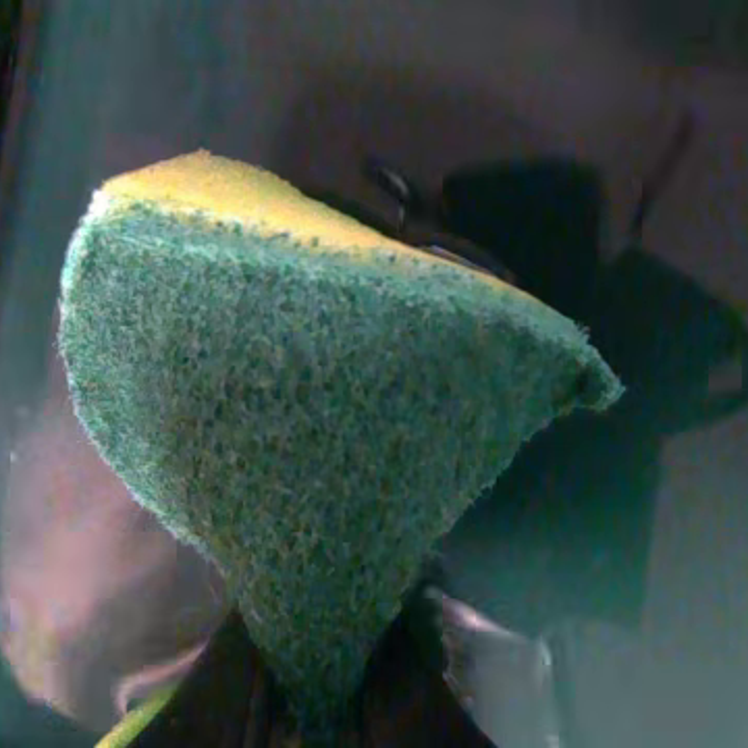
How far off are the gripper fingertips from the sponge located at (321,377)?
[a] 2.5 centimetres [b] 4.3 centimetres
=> b
